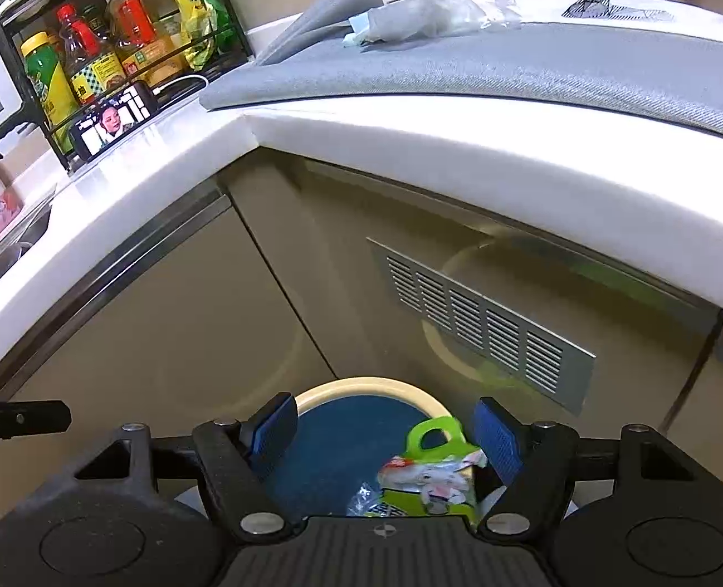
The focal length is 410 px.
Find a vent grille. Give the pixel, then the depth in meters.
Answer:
(479,318), 0.334 meters

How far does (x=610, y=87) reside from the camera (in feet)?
0.52

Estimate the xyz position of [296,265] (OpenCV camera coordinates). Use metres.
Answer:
(-0.072, -0.031, 0.463)

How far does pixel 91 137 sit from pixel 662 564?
0.79 meters

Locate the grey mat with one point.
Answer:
(557,65)

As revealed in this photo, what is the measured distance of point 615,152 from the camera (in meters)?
0.14

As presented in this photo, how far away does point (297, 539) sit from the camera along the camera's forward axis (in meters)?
0.05

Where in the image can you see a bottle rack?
(113, 44)

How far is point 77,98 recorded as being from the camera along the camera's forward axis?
537mm

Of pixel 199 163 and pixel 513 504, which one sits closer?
pixel 513 504

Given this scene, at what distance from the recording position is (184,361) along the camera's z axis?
417 mm

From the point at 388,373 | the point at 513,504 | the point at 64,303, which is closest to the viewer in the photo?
the point at 513,504

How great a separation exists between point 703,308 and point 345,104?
256mm

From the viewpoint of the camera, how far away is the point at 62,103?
20.52 inches

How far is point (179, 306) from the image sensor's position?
0.40 m

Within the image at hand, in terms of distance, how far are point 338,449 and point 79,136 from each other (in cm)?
64.9

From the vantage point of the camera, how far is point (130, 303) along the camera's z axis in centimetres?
36.2

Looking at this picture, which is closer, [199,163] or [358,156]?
[358,156]

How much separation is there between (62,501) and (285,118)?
0.31m

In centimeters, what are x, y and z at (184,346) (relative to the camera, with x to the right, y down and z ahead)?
(-18.8, 5.4, 41.2)
